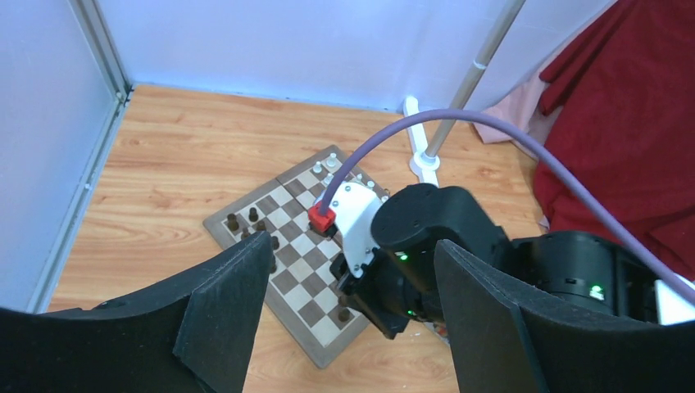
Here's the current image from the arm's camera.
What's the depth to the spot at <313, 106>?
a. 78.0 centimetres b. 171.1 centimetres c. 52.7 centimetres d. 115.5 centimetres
a

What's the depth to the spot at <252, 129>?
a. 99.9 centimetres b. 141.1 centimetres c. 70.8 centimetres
c

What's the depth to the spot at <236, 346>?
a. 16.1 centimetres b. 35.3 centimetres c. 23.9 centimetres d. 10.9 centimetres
d

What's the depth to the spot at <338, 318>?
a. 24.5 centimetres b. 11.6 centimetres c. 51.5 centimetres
c

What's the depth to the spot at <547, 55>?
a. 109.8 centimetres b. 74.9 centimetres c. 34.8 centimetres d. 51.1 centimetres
b

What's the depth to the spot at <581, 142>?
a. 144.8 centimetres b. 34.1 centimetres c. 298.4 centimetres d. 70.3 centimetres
d

